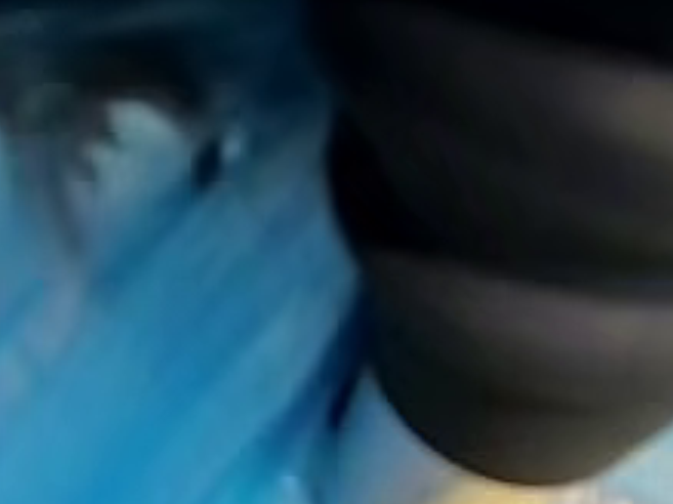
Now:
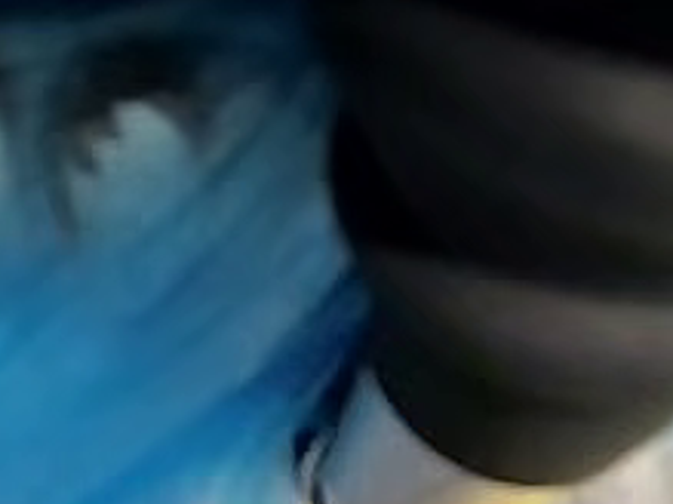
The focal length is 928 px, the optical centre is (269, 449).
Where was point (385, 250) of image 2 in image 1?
on the gripper
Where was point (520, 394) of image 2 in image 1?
on the gripper
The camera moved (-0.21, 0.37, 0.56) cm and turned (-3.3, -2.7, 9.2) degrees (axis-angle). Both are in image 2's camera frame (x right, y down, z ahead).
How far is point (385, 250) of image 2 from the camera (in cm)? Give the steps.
Same point in image 1: it moves with the camera, so can't triangulate
Depth ≈ 6.4 cm
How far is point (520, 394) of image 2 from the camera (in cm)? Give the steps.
Same point in image 1: it moves with the camera, so can't triangulate
Depth ≈ 6.6 cm
